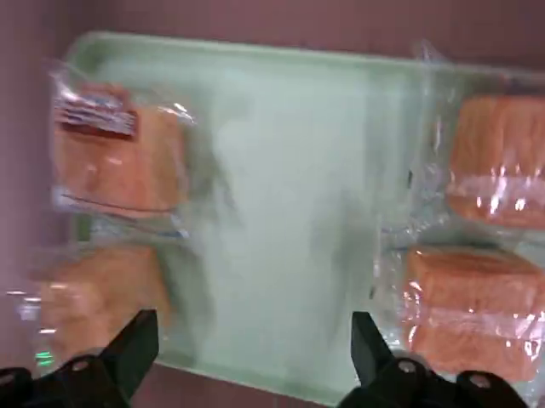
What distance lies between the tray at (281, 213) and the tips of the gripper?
10.7 cm
